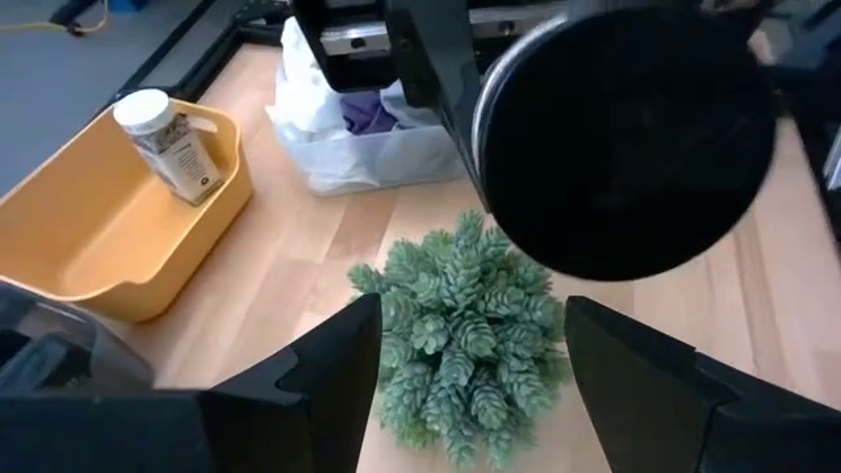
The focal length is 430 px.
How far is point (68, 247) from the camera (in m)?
0.40
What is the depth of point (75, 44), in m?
2.03
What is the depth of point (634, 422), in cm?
7.5
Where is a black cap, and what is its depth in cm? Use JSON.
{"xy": [618, 132], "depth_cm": 6.1}
